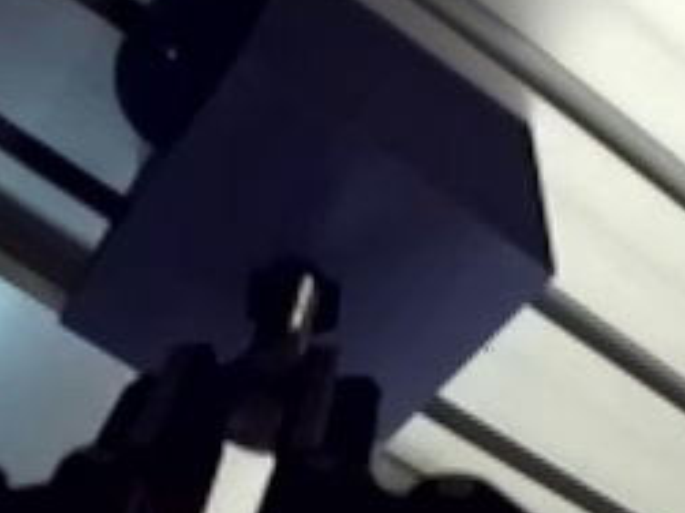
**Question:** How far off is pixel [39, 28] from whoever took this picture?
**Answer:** 25.9 centimetres

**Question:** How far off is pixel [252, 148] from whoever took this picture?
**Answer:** 19.4 centimetres

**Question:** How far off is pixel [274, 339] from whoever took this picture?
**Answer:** 19.3 centimetres

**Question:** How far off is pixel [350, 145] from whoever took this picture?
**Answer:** 19.3 centimetres

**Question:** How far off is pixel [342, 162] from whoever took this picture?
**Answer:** 19.5 centimetres

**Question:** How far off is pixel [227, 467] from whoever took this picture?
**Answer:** 31.2 centimetres

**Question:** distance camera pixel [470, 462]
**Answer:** 32.2 centimetres

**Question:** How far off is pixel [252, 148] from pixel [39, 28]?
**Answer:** 9.8 centimetres

